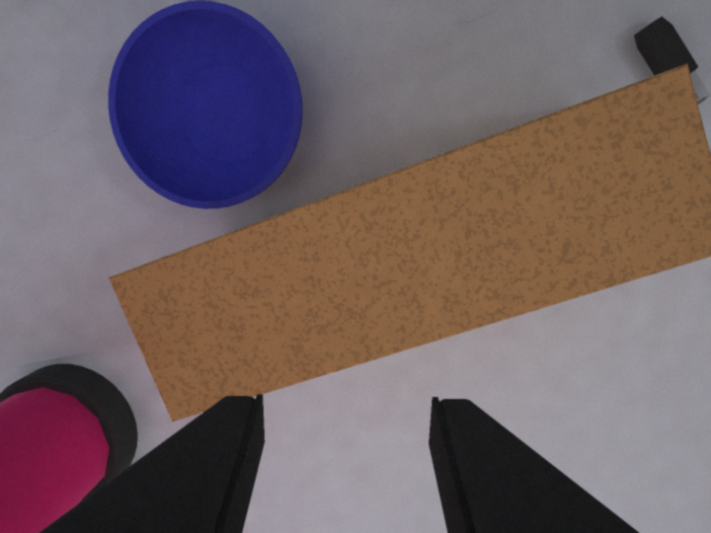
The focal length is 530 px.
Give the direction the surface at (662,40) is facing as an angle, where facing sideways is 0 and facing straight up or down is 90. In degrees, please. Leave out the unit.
90
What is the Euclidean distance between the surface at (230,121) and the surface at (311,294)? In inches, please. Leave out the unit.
5.9
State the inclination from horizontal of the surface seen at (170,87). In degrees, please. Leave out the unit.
41
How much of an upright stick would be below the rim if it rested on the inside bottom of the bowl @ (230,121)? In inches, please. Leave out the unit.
1.2
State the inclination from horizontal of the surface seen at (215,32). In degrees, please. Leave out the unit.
54
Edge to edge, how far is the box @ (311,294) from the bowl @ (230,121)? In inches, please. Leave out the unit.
0.5
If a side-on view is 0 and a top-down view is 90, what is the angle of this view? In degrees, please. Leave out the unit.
77
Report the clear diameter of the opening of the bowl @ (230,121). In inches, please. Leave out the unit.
3.6
